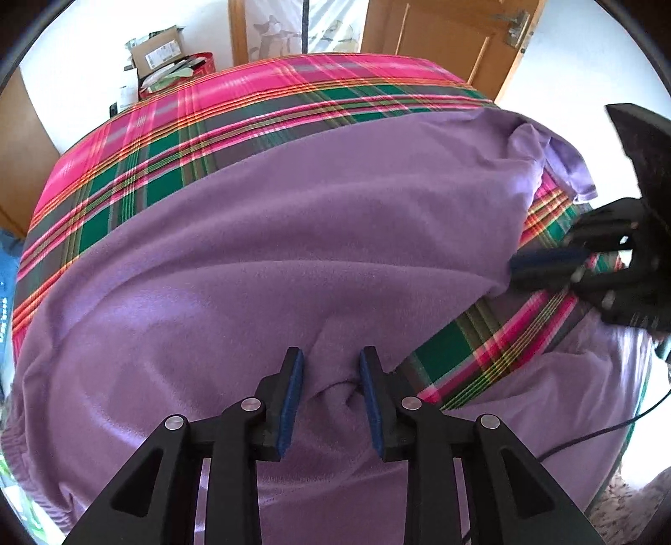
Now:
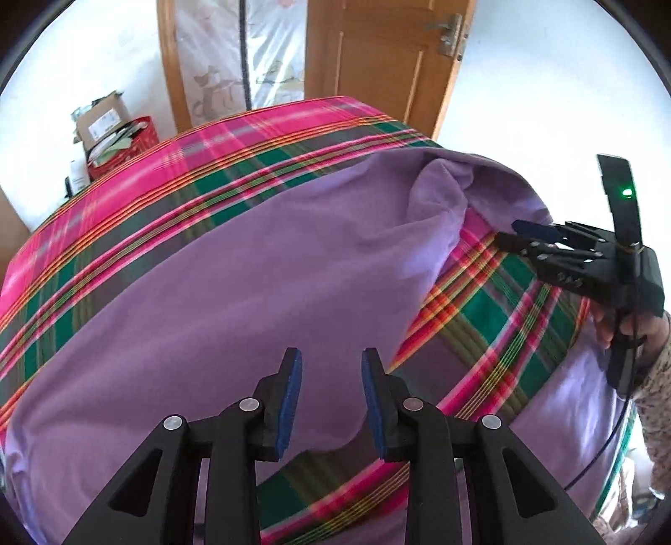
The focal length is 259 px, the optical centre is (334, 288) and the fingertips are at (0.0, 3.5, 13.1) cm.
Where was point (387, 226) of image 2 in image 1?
[496, 157]
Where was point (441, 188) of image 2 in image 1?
[530, 144]
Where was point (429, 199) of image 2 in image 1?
[521, 149]
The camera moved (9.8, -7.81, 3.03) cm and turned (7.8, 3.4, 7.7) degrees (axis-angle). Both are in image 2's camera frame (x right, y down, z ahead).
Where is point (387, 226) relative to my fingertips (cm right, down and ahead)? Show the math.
Match in image 1: (496, 157)
Lens distortion: too large to triangulate
Estimated depth ≈ 21.0 cm
Right of the camera ≈ 4.4 cm
Down from the camera ≈ -5.2 cm
From the fingertips = (right, down, depth) - fingertips = (4.4, -5.2, 21.0) - (0.0, 3.5, 13.1) = (4.4, -8.7, 7.9) cm
Between the fingers? no
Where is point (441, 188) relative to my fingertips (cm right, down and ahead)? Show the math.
Match in image 1: (530, 144)
Lens distortion: too large to triangulate
Estimated depth ≈ 21.5 cm
Right of the camera ≈ 10.0 cm
Down from the camera ≈ -9.4 cm
From the fingertips = (right, down, depth) - fingertips = (10.0, -9.4, 21.5) - (0.0, 3.5, 13.1) = (10.0, -12.9, 8.4) cm
Between the fingers? no
